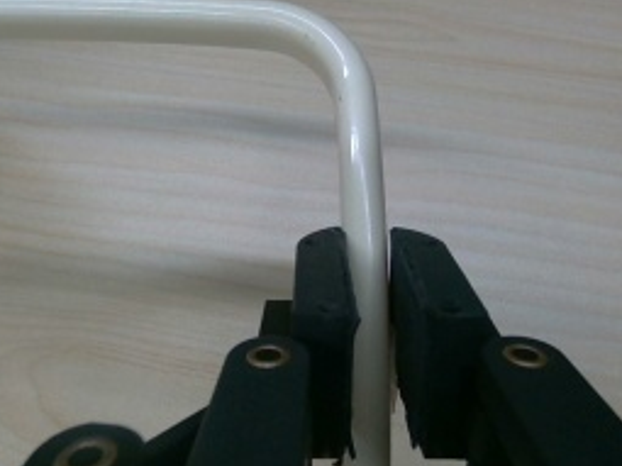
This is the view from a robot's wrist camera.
depth at the spot at pixel (181, 211)	8.1 inches
depth at the white bar at (364, 164)	3.7 inches
depth at the spot at pixel (367, 437)	3.4 inches
depth at the spot at pixel (608, 164)	7.9 inches
depth at the spot at pixel (328, 308)	3.0 inches
